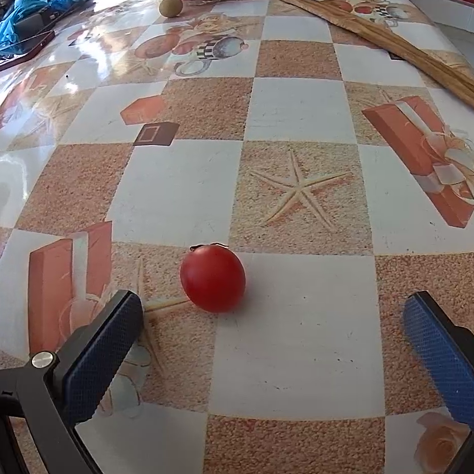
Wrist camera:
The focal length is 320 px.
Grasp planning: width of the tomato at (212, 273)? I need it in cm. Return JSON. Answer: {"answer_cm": 2.3}
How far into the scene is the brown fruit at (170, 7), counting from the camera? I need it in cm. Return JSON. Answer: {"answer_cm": 28.5}
